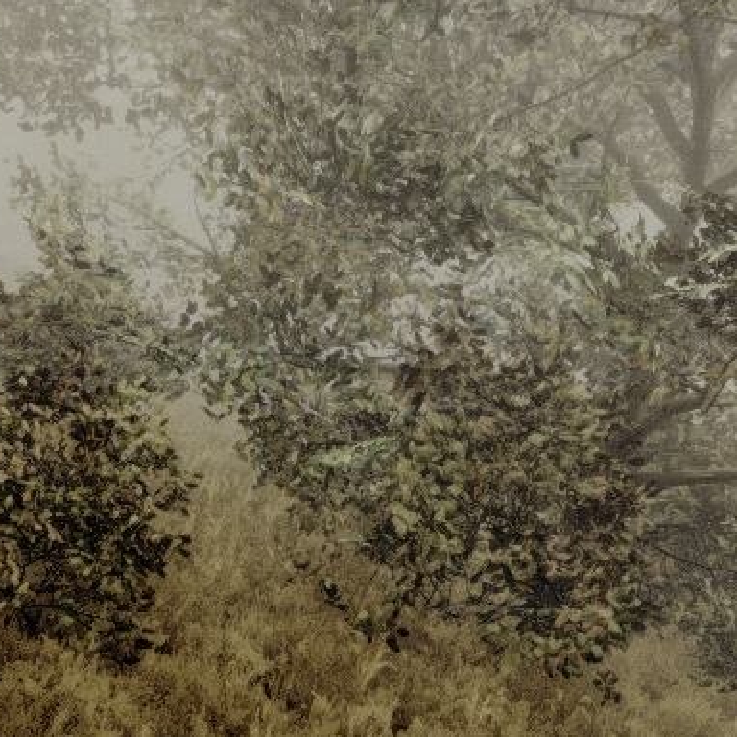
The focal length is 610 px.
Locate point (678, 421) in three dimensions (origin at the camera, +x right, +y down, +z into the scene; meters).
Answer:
(3.73, 0.69, 7.89)

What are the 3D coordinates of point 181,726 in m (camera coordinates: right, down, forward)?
(-1.16, 2.21, 3.55)

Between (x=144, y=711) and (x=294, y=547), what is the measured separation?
3.51 m

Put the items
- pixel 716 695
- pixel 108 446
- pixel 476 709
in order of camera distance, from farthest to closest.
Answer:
pixel 716 695
pixel 476 709
pixel 108 446

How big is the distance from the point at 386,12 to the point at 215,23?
7063mm

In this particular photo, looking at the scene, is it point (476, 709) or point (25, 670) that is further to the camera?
point (476, 709)

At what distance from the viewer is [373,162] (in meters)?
4.79

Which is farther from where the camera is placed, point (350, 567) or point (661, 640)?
point (661, 640)

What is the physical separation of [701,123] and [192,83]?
16.1 ft

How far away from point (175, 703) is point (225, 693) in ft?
2.37

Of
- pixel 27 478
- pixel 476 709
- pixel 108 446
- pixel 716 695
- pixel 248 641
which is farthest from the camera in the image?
pixel 716 695

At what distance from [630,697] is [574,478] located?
9.03ft

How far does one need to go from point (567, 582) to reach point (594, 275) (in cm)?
353

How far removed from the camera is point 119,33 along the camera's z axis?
304 inches

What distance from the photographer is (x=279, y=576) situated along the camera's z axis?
6.92 metres

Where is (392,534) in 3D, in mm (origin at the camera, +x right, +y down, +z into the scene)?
(212, 1673, 6065)

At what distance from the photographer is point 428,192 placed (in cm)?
524

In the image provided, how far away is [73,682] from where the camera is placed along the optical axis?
130 inches

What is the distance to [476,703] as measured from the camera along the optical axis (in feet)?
16.6

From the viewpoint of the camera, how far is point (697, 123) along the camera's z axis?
20.8ft

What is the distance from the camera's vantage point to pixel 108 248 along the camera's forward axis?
11.5 m

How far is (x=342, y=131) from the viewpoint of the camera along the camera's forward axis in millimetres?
5311

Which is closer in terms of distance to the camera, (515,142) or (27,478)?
(27,478)
